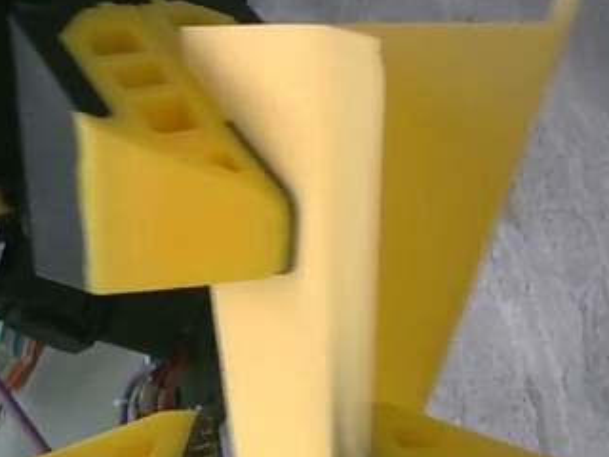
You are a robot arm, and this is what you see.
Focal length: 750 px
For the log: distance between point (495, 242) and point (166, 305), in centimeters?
Roughly 26.1 centimeters in a straight line.
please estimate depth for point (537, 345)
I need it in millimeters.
Maybe 267 millimeters.
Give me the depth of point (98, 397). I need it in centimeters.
That's 66.8 centimeters.
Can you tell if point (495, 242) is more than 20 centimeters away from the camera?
yes
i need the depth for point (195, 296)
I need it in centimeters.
It's roughly 50.3 centimeters from the lens.
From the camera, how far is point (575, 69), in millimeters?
I'd say 290 millimeters.
